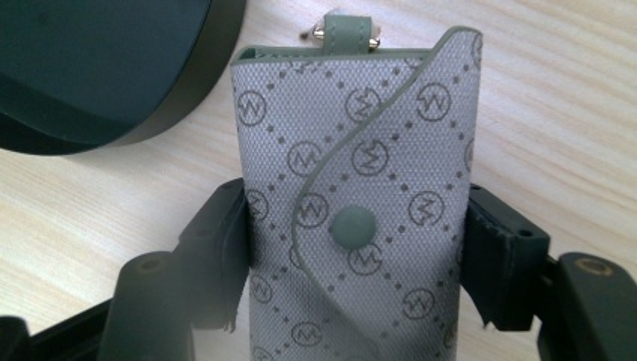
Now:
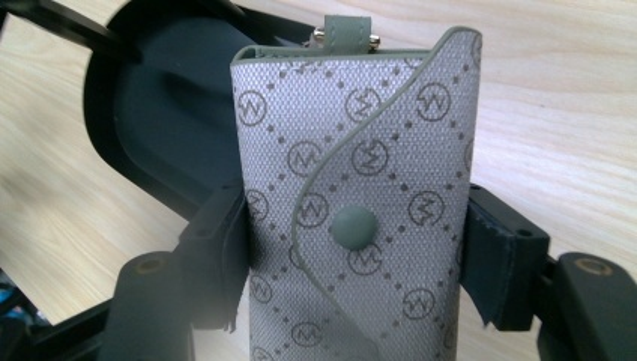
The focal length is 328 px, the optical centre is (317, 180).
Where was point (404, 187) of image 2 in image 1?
moved
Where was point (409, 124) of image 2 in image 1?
moved
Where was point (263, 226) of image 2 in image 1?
moved
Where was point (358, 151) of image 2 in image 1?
moved
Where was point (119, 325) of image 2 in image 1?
on the gripper
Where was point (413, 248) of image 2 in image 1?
moved
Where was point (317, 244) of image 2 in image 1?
moved
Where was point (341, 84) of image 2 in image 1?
moved
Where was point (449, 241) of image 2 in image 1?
moved
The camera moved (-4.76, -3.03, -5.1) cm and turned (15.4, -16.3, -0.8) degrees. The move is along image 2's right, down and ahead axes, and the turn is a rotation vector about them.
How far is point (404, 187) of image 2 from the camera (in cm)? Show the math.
In image 1: it moved, so can't triangulate
Depth ≈ 7.5 cm
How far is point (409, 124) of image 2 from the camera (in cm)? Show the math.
In image 1: it moved, so can't triangulate
Depth ≈ 7.2 cm
